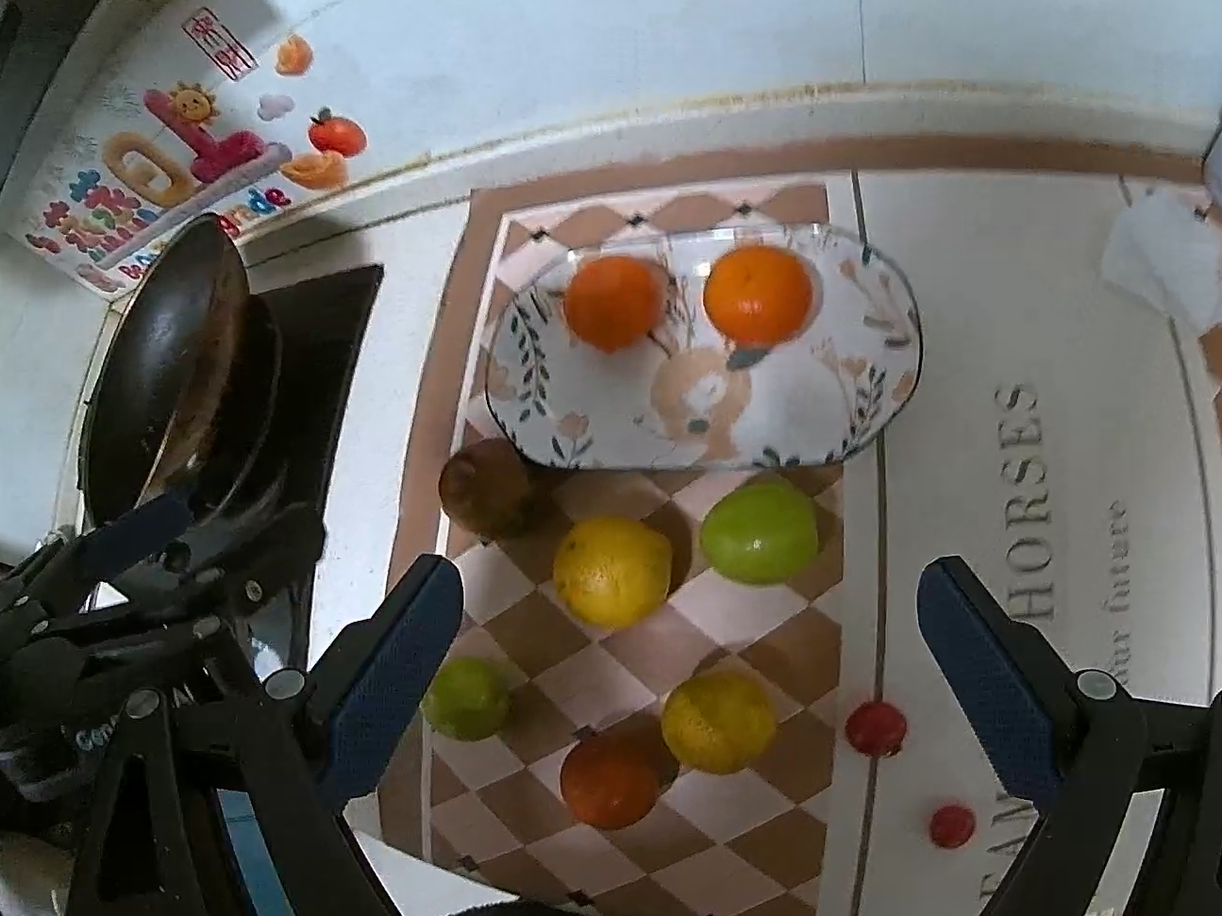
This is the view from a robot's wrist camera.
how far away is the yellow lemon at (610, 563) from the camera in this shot Roughly 28.2 centimetres.
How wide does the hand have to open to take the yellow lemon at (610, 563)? That'd be about 6.0 centimetres.
